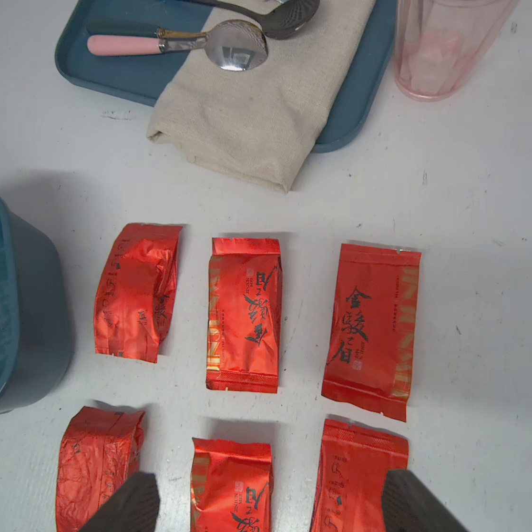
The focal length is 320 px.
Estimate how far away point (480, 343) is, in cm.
20.9
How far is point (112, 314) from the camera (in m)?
0.24
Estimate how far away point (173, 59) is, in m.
0.30
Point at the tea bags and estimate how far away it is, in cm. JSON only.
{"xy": [245, 317], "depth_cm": 22.6}
